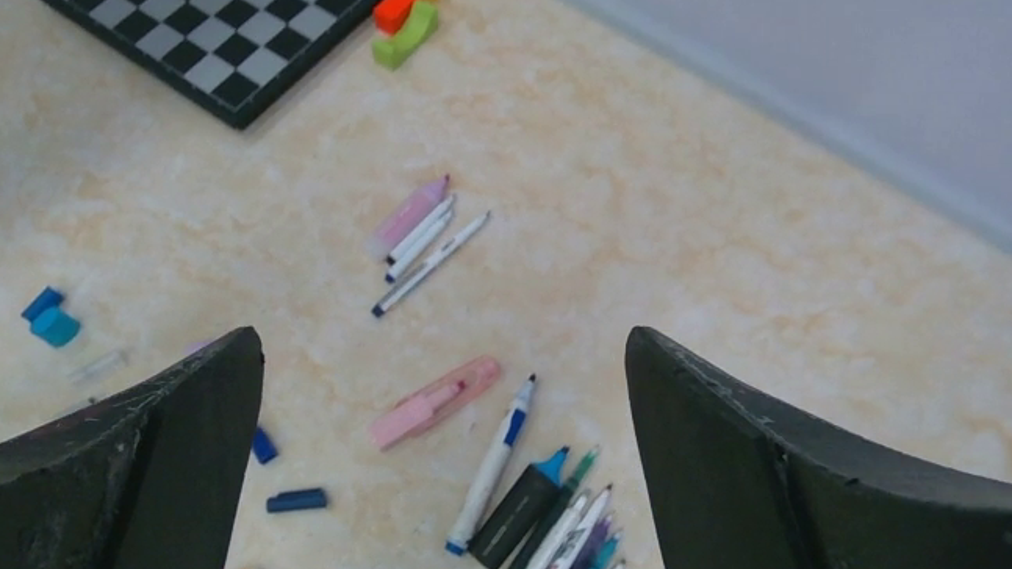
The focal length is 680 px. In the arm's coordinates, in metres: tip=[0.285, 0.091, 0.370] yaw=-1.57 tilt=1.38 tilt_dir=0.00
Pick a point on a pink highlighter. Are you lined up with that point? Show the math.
Pink highlighter: at (419, 413)
Going straight down, the gripper lands at: (458, 531)
Error right in the picture ~ -0.028 m
Error up in the picture ~ 0.081 m
Picture right, in the arm's axes = (cos(yaw), sin(yaw)) = (cos(-1.57), sin(-1.57)) = (0.001, -1.000)
Picture up, in the arm's axes = (-sin(yaw), cos(yaw)) = (1.000, 0.001)
Move = error right * picture right + error up * picture up = -0.028 * (0.001, -1.000) + 0.081 * (1.000, 0.001) = (0.081, 0.028) m
Goal = tip + move = (0.285, 0.091) + (0.081, 0.028) = (0.366, 0.119) m
Distance to move = sqrt(0.081**2 + 0.028**2) = 0.086 m
Lined up (within 0.02 m)? 0.086 >= 0.02, so no
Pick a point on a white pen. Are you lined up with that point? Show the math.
White pen: at (460, 238)
Going straight down, the gripper lands at: (458, 531)
Error right in the picture ~ 0.002 m
Error up in the picture ~ 0.232 m
Picture right, in the arm's axes = (cos(yaw), sin(yaw)) = (cos(-1.57), sin(-1.57)) = (0.001, -1.000)
Picture up, in the arm's axes = (-sin(yaw), cos(yaw)) = (1.000, 0.001)
Move = error right * picture right + error up * picture up = 0.002 * (0.001, -1.000) + 0.232 * (1.000, 0.001) = (0.232, -0.002) m
Goal = tip + move = (0.285, 0.091) + (0.232, -0.002) = (0.517, 0.089) m
Distance to move = sqrt(0.232**2 + (-0.002)**2) = 0.232 m
Lined up (within 0.02 m)? 0.232 >= 0.02, so no
